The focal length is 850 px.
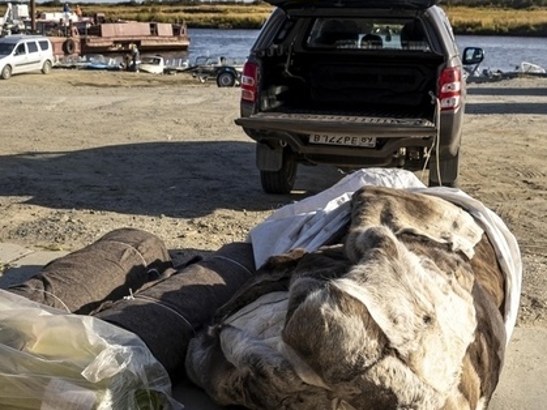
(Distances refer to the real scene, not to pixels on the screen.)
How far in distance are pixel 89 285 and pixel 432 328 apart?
1997 millimetres

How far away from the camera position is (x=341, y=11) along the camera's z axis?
312 inches

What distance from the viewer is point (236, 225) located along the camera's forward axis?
744cm

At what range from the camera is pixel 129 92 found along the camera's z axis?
71.7 ft

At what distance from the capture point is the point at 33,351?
3.29m

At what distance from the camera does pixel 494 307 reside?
146 inches

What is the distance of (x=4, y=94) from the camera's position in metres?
20.8

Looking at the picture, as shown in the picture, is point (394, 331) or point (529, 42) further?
point (529, 42)

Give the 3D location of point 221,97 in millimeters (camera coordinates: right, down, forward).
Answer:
(-1236, -2532, 19980)

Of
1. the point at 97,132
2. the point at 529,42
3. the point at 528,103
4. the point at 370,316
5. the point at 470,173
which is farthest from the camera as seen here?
the point at 529,42

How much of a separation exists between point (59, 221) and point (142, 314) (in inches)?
143

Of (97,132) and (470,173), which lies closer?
(470,173)

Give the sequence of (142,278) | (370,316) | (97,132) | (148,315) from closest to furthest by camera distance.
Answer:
(370,316)
(148,315)
(142,278)
(97,132)

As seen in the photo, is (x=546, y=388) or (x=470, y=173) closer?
(x=546, y=388)

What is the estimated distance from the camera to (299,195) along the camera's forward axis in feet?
29.4

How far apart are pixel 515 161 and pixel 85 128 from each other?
271 inches

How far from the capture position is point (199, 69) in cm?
3273

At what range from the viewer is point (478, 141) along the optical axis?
1268 centimetres

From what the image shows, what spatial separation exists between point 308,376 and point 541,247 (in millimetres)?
4267

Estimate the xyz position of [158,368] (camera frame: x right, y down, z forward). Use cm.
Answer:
(-47, 67, 343)

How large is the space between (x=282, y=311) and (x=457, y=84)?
476cm

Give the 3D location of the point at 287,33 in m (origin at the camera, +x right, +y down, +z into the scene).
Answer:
(0.14, -1.73, 8.63)

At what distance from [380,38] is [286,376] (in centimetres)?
704
